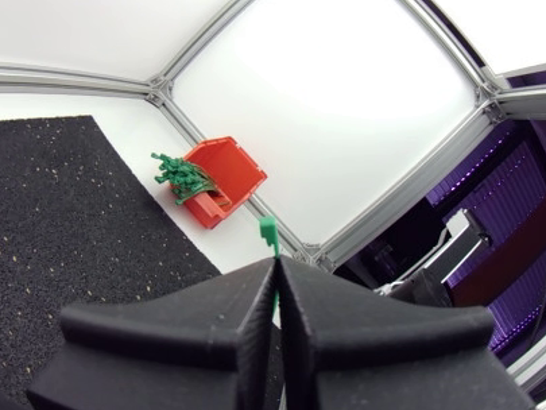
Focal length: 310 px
A string stretched from pixel 368,140 to pixel 147,45 would measure 65.2 cm.
Pixel 147,45 appears at a camera distance of 65.8 cm.
In this photo, of pixel 120,282 and pixel 368,140, the more distant one is pixel 368,140.
In this photo, of pixel 255,282 and pixel 281,242, the more distant one is pixel 281,242.
Seen from the camera, pixel 232,49 lies at a depth of 80.4 cm.
The segment joining pixel 255,282 and pixel 120,282 has a length of 33.9 cm.
The distance between the lens and pixel 523,217 is 227.5 cm.
Pixel 232,49 and pixel 281,242 are 58.8 cm apart.
